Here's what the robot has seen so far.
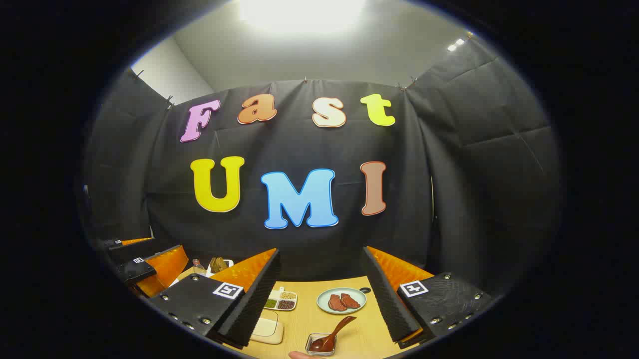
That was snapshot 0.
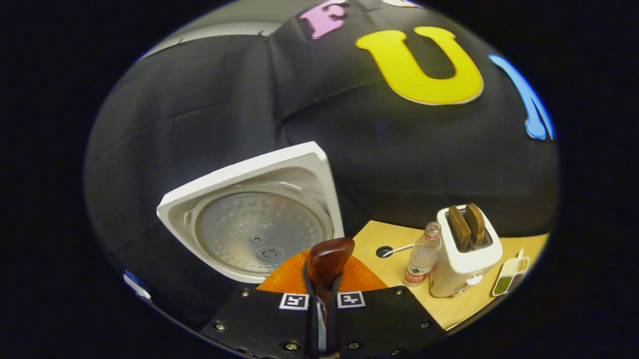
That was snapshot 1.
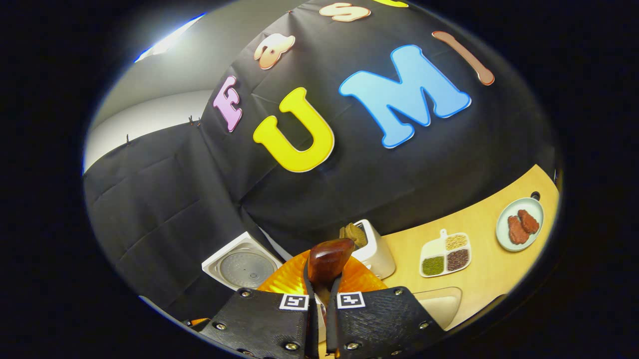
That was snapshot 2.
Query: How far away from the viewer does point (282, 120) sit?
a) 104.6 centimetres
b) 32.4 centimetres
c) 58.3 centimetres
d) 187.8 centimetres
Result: c)
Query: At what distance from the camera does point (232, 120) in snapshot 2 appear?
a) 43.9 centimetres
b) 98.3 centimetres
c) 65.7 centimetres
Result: c)
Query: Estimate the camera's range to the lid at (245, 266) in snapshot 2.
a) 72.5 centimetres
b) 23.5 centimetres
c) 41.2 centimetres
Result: c)
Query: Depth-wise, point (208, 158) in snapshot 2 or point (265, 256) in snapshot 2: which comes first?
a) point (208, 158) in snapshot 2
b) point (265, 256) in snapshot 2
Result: b)
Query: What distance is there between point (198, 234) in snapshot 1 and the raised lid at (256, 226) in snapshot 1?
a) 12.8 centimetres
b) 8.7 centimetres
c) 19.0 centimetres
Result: b)
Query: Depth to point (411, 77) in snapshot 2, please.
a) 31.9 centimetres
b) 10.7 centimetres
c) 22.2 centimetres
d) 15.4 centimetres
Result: a)
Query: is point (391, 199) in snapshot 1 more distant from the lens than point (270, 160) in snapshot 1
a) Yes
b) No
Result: a)
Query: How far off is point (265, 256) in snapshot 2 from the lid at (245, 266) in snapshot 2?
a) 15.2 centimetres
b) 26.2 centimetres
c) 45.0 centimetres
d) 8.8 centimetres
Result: d)
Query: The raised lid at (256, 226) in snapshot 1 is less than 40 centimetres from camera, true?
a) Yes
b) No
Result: a)
